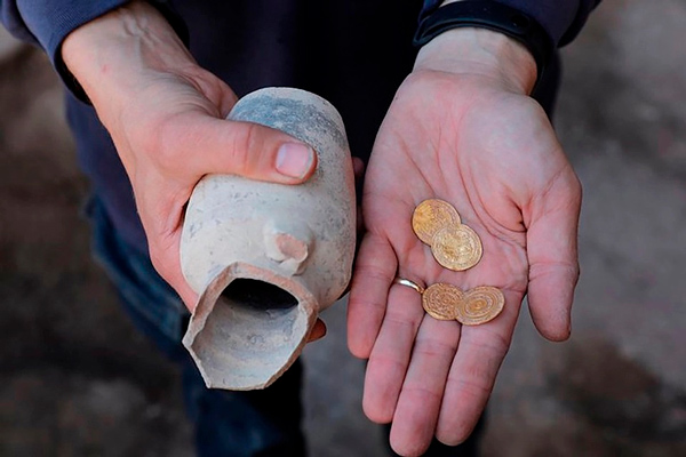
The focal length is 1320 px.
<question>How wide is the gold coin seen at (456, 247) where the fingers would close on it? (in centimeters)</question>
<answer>Something like 2.3 cm.</answer>
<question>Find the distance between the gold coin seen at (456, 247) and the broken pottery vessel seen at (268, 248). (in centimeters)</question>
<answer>approx 10.9 cm</answer>
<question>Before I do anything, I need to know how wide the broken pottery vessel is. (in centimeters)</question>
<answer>Looks like 7.1 cm.</answer>
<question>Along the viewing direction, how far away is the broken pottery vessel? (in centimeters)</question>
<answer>The depth is 52.8 cm.</answer>
